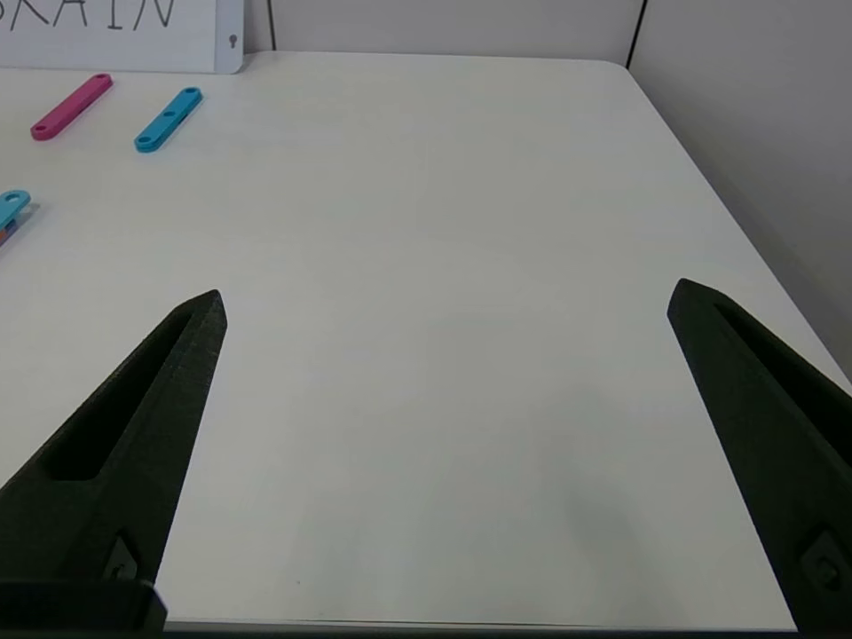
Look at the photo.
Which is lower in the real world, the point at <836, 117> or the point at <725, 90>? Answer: point at <725, 90>
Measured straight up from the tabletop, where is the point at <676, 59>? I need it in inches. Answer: 1
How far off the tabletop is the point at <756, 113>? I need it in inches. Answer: 1
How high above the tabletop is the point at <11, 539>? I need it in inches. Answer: 6
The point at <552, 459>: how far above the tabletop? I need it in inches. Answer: 0
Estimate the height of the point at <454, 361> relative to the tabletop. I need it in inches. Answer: 0
